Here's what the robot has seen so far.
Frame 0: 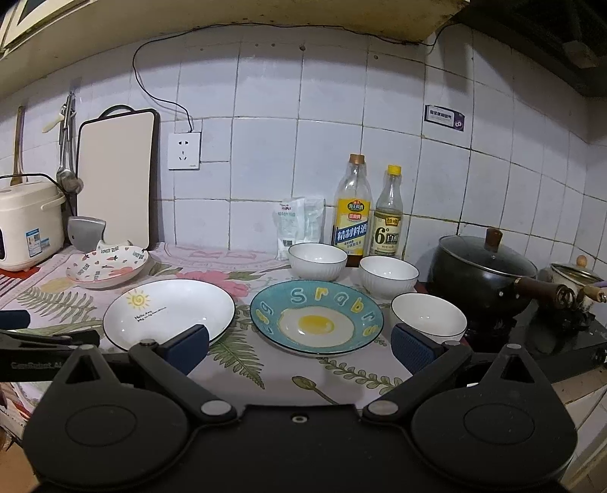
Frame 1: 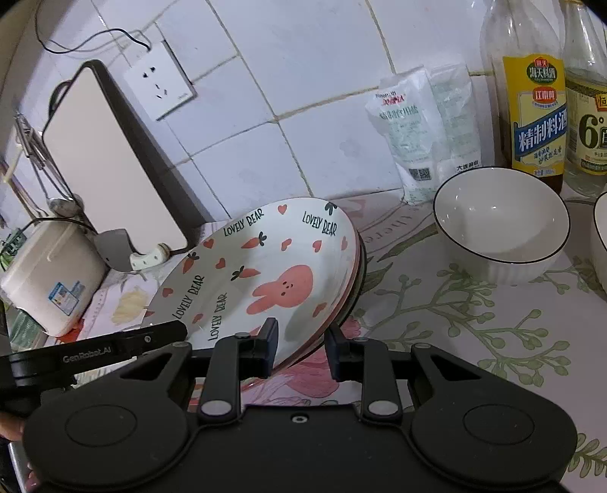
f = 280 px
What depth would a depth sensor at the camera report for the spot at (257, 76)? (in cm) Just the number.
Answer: 26.7
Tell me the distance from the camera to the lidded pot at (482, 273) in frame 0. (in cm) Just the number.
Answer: 44.3
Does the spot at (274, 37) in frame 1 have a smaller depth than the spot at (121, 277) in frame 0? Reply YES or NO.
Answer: YES
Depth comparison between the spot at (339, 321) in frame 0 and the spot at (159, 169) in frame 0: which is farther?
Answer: spot at (159, 169) in frame 0
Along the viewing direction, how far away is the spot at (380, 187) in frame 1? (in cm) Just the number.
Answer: 34.5
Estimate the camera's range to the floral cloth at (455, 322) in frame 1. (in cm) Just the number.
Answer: 19.1
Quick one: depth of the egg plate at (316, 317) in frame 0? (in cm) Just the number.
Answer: 43.5
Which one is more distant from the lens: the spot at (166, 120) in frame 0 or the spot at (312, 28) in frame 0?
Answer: spot at (166, 120) in frame 0
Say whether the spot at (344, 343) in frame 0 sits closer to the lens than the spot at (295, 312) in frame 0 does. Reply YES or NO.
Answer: YES
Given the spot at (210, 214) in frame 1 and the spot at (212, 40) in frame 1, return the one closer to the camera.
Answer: spot at (212, 40) in frame 1
